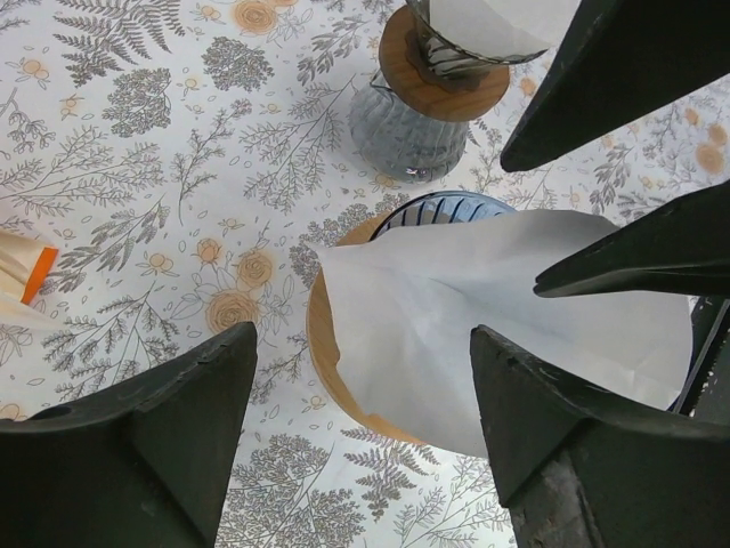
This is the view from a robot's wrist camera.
Question: If you measured straight from pixel x=429, y=236 to pixel x=494, y=391 with a ruler, what would you get in cm?
Answer: A string stretched from pixel x=429, y=236 to pixel x=494, y=391 would measure 5.8 cm.

Question: If you measured straight from pixel x=294, y=242 to pixel x=275, y=485 with a ruler, what would you get in cm?
Answer: A string stretched from pixel x=294, y=242 to pixel x=275, y=485 would measure 18.8 cm.

Question: If you measured straight from pixel x=118, y=404 to pixel x=582, y=193 with a ruler, what would you get in cm?
Answer: A string stretched from pixel x=118, y=404 to pixel x=582, y=193 would measure 47.9 cm.

Question: Give me the range from the camera to pixel x=503, y=464. In cm, please.
Answer: Measured from the camera, pixel x=503, y=464 is 11.3 cm away.

Question: Tell me whether pixel x=118, y=404 is closer to the camera than pixel x=582, y=193. Yes or no?
Answer: yes

Question: quick check: pixel x=275, y=485 or pixel x=294, y=242 closer to cam?
Answer: Looking at pixel x=275, y=485 and pixel x=294, y=242, the camera sits closer to pixel x=275, y=485.

Question: How far from the camera would you say pixel x=494, y=391 is in cm?
Answer: The depth of pixel x=494, y=391 is 12.2 cm.

